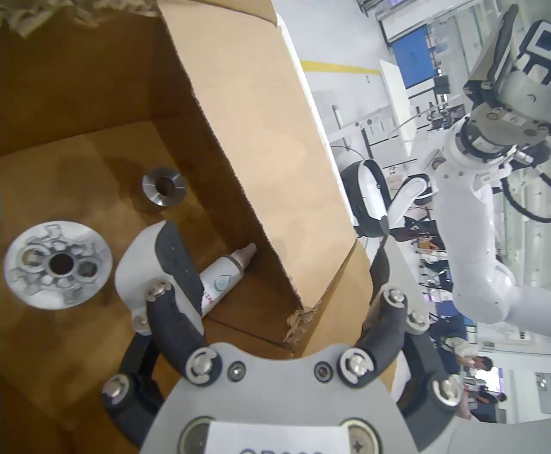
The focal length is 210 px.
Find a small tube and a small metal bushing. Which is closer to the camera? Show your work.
Small tube: at (224, 274), depth ≈ 24.0 cm
Small metal bushing: at (163, 188), depth ≈ 19.4 cm
Depths: 19.4 < 24.0
Closer to the camera: small metal bushing
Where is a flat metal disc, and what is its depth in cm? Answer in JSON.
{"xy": [58, 265], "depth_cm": 12.7}
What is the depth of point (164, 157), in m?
0.240
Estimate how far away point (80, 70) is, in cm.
11.3
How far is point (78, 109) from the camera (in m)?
0.149
